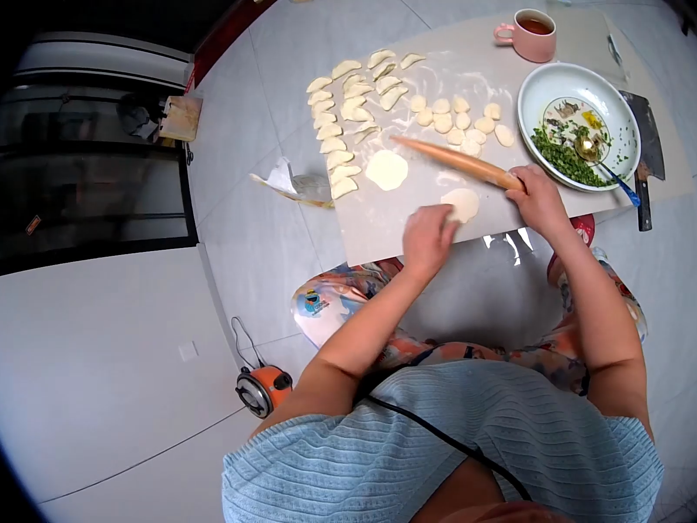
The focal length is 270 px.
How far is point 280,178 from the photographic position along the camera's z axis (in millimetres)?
750

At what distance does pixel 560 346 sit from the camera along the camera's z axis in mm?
333

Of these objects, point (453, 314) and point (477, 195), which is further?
point (453, 314)

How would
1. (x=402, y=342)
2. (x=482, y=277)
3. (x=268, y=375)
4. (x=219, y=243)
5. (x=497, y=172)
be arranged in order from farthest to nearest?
(x=219, y=243), (x=268, y=375), (x=482, y=277), (x=402, y=342), (x=497, y=172)

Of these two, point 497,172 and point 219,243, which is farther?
point 219,243

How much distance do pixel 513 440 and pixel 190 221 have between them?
184.1 cm

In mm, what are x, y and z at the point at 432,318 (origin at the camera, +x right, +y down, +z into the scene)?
(278, 191, 855)

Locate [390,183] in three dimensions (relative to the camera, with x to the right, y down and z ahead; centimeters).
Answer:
(8.0, -15.4, 51.3)

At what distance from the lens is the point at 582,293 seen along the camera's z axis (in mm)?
247

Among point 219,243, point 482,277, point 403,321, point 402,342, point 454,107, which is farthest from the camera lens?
point 219,243

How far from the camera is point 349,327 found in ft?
1.33

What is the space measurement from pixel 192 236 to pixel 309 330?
53.94 inches

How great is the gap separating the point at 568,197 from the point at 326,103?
54.2 centimetres

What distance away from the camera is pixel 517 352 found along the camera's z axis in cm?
44.6

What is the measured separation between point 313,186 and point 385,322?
1.723ft

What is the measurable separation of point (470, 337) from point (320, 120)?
0.77 m

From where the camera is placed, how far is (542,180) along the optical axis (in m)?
0.30

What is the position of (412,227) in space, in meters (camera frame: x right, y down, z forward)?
(0.105, -0.056, 0.434)

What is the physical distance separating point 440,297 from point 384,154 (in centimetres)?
52.4

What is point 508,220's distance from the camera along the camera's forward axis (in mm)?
409

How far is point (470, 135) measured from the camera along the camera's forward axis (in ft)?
1.36

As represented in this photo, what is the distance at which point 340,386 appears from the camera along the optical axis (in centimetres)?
32.8

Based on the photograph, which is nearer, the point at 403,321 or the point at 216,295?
the point at 403,321
